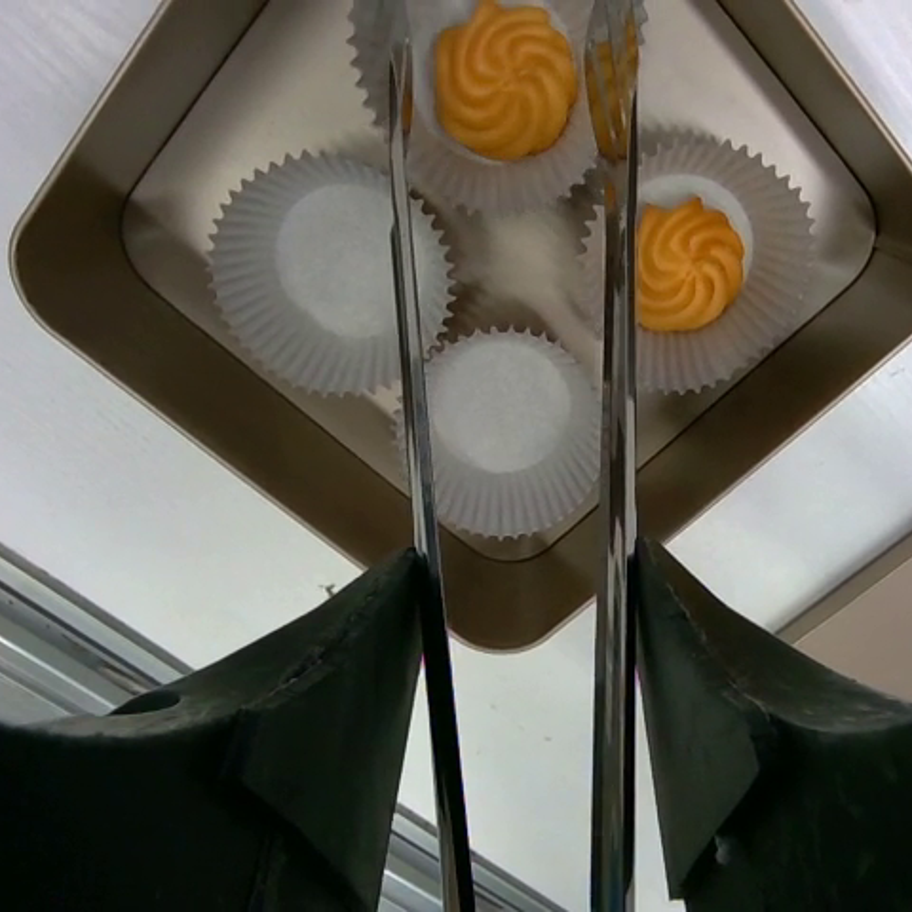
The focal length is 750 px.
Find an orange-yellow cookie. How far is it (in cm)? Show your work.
Position in the image: (506, 71)
Opposite edges: (436, 80), (576, 80)
Size in pixels = 576 - 436 = 140 px
Physical size ≈ 4.0 cm
Distance from the camera = focal length × physical size / size in pixels = 750 × 4.0 / 140 = 21.4 cm
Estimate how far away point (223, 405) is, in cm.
22.9
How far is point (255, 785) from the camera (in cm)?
6.5
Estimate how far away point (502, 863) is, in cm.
37.0
